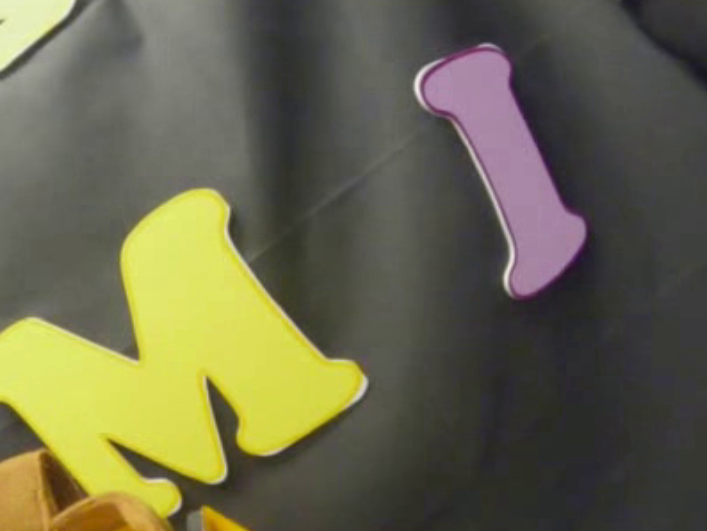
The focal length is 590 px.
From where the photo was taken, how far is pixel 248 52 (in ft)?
1.941

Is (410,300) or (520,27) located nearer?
(410,300)

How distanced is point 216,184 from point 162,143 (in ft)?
0.254

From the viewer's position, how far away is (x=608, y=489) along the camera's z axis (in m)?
0.659

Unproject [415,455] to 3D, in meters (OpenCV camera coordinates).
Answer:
(0.076, 0.221, 0.573)

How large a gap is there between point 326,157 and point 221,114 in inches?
4.80

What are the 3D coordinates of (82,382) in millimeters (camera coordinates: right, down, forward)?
(-262, 132, 505)

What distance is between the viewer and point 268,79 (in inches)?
23.27

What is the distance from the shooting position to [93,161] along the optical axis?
54.3 cm

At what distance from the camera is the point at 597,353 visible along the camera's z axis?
0.654 meters

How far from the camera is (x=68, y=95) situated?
549mm

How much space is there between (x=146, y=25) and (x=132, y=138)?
0.167 meters

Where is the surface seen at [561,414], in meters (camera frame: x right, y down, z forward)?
(0.262, 0.190, 0.635)

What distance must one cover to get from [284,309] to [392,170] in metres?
0.203

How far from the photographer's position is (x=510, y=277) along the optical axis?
0.625 metres

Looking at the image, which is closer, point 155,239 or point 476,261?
point 155,239

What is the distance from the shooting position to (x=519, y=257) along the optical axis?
630 mm

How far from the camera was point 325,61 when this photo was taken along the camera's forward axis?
1.994 ft

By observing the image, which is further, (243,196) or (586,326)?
(586,326)

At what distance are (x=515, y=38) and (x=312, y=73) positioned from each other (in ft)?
0.943

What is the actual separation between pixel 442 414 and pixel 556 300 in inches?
7.90
